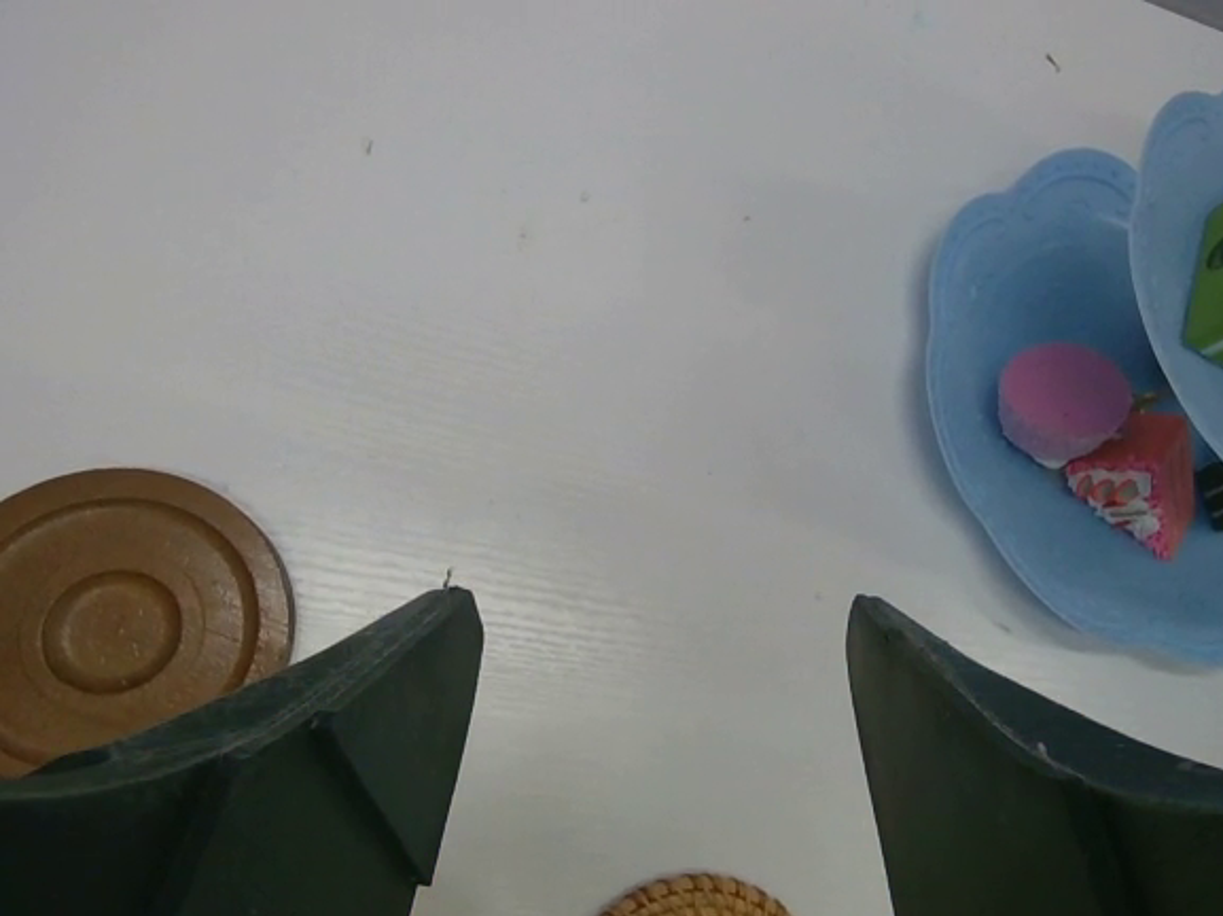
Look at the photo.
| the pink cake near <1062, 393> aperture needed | 57 millimeters |
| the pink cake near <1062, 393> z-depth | 365 millimeters |
